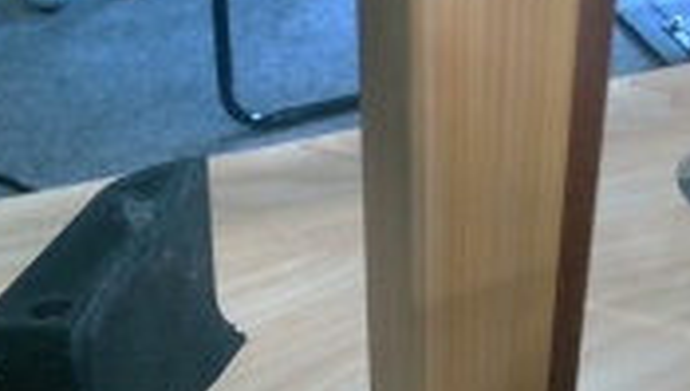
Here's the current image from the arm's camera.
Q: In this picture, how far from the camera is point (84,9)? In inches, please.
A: It's 54.2 inches away.
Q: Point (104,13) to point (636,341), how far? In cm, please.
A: That's roughly 121.5 centimetres.
